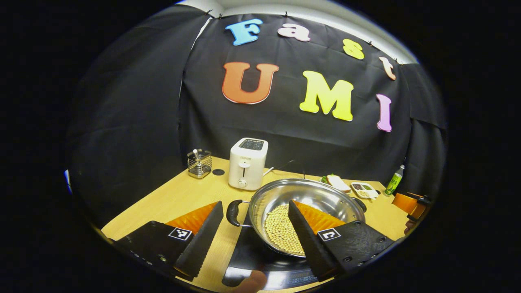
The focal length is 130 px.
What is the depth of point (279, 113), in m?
0.734
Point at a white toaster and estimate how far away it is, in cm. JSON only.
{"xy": [248, 151], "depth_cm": 42.8}
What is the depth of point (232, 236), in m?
0.231
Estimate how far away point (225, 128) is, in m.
0.799
